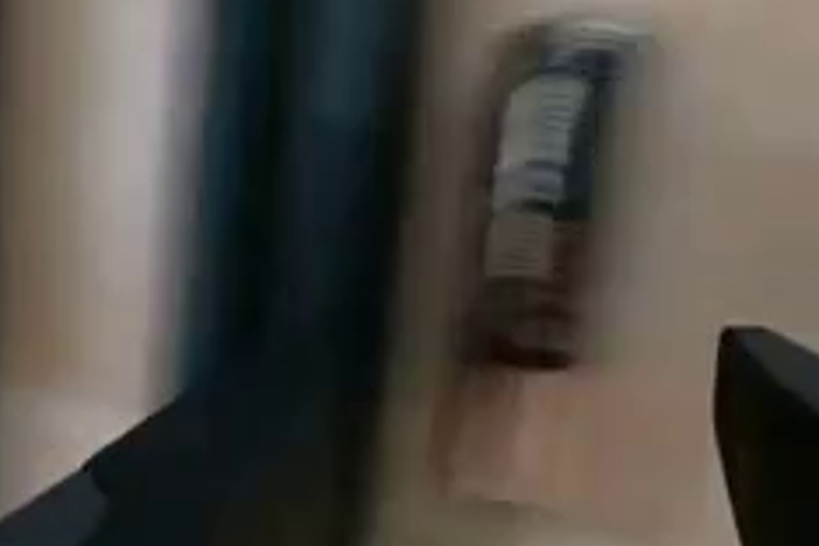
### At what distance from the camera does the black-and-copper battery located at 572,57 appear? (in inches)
4.7 inches, roughly.

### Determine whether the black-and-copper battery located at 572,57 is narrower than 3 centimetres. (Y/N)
Y

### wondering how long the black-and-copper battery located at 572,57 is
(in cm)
close to 3.9 centimetres

